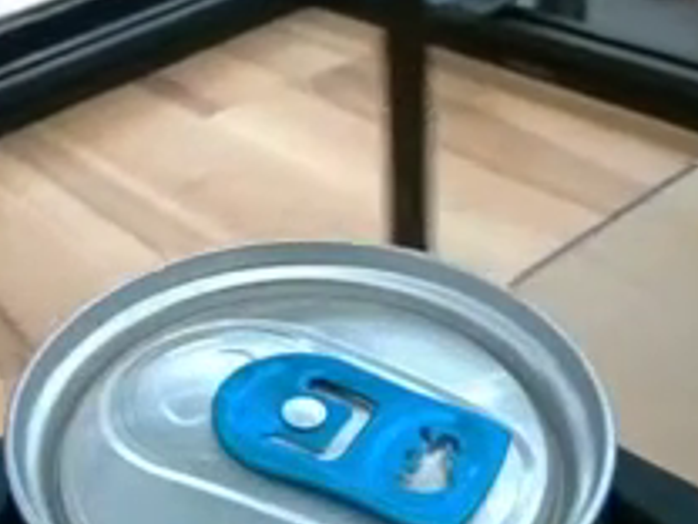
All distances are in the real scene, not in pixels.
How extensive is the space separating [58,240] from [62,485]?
11.57 inches

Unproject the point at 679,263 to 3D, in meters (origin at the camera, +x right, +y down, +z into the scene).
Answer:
(0.076, 0.001, 0.265)

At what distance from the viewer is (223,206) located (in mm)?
386

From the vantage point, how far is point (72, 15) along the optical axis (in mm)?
506

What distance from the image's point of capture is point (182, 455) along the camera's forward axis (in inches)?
3.66

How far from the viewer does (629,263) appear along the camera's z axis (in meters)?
0.266

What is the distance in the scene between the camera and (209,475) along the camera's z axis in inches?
3.59

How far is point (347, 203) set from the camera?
383 mm

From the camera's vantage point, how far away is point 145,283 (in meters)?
0.107

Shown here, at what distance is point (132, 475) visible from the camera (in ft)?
0.299

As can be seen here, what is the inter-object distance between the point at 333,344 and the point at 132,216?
28.9cm

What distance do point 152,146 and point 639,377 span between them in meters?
0.249

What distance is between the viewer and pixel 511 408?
9.9 cm

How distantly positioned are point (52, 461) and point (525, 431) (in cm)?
4.1

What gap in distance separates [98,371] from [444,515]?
35 mm

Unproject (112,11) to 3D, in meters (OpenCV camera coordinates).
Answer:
(-0.116, -0.121, 0.519)

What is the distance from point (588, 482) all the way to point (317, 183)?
30.9 centimetres

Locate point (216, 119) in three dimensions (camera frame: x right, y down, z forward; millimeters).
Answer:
(-56, -58, 444)
